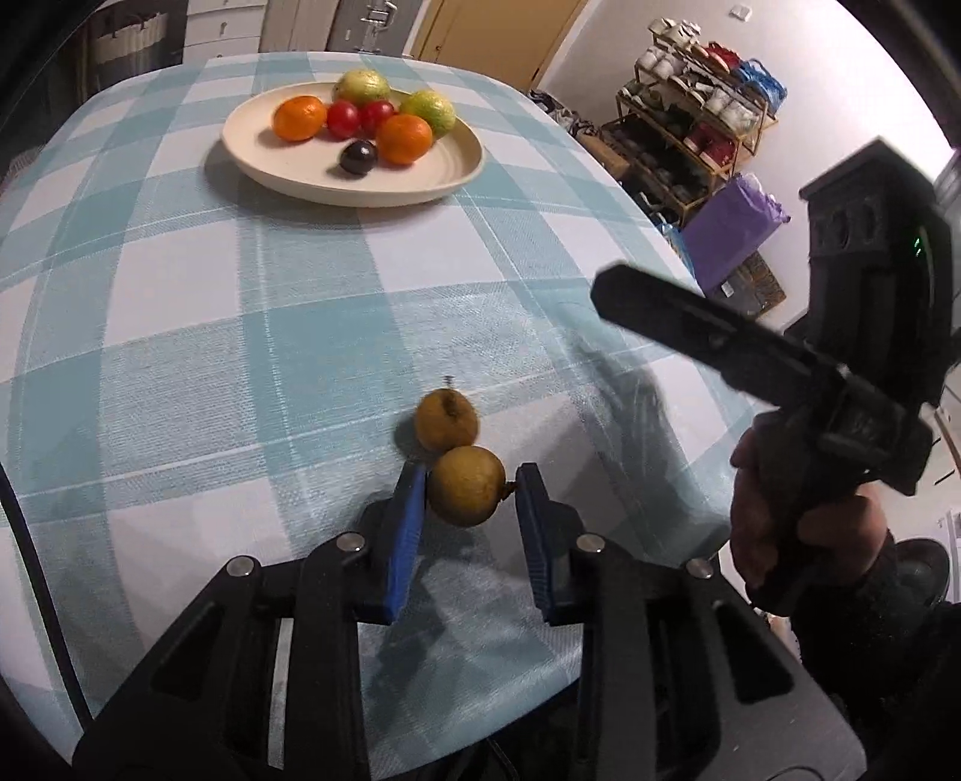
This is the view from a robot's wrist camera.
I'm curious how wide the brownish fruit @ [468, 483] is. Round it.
1 inch
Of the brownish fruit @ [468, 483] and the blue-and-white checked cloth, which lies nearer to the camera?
The brownish fruit
